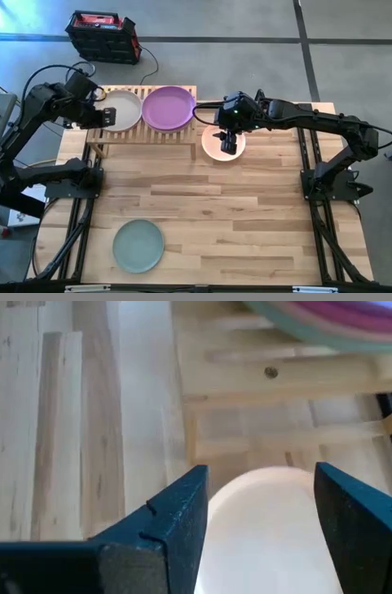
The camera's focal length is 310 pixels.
Gripper needs to face the peach plate @ <270, 528>. What's the shift across and up/down? No need to be exact. right: 3 cm, then down: 16 cm
how much further forward from the gripper tips to the peach plate @ <270, 528>
No need to be exact. ~17 cm
